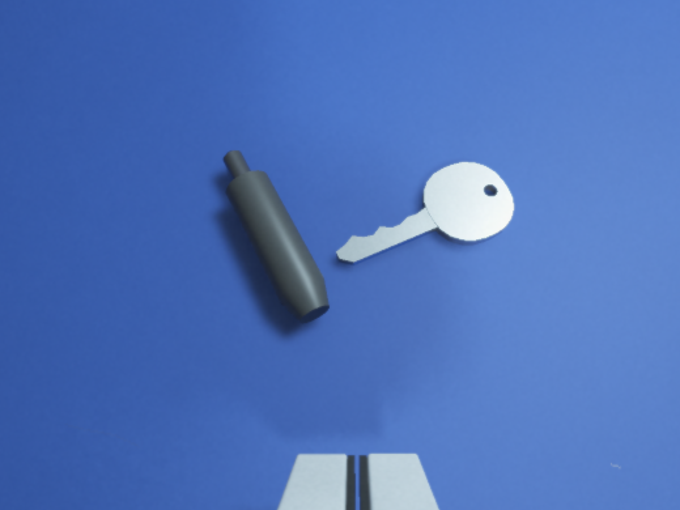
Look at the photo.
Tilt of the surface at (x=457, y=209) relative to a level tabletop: 0 deg
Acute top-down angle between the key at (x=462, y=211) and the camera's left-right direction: 24 deg
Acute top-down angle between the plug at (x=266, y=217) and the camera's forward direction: 27 deg
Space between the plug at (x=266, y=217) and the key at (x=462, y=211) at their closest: 7mm
